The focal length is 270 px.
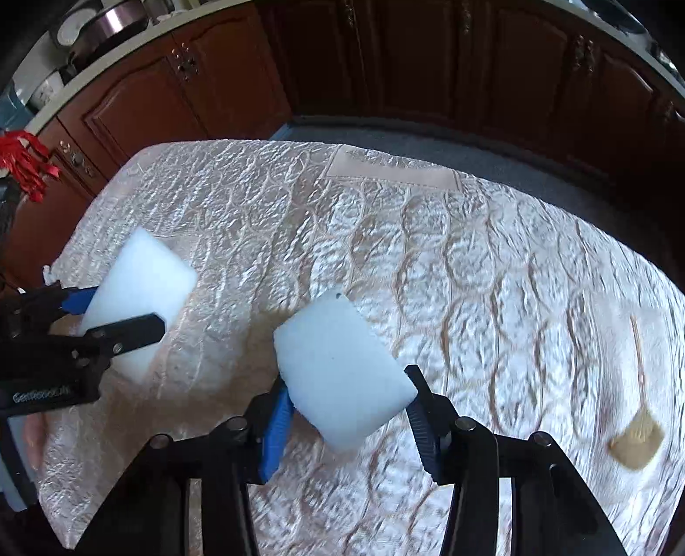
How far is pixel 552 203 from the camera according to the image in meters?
0.775

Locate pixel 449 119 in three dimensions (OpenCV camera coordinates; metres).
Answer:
(0.429, -0.661, 0.911)

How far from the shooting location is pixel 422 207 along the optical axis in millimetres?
167

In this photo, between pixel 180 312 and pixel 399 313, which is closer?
pixel 399 313

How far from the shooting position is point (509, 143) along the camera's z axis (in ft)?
2.843

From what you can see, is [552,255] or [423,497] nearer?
[423,497]

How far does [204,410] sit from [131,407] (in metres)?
0.072

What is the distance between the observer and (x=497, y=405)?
10.4 centimetres

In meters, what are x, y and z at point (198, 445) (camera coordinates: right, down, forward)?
(-0.046, 0.051, 0.064)

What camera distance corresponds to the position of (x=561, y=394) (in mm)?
97

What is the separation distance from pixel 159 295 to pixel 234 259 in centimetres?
5.9

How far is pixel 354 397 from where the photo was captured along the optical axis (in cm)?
9.0

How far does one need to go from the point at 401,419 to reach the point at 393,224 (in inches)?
4.39

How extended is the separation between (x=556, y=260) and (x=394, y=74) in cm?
105.1

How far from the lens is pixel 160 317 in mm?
139

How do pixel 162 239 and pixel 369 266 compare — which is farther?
pixel 162 239

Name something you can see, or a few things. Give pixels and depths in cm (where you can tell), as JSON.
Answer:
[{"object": "slab", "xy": [140, 272], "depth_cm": 14.6}, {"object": "quilted cream tablecloth", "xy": [474, 264], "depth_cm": 14.1}, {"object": "thin stick", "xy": [637, 444]}, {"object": "smaller white foam block", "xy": [338, 365], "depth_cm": 9.6}]

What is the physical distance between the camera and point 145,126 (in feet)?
1.769
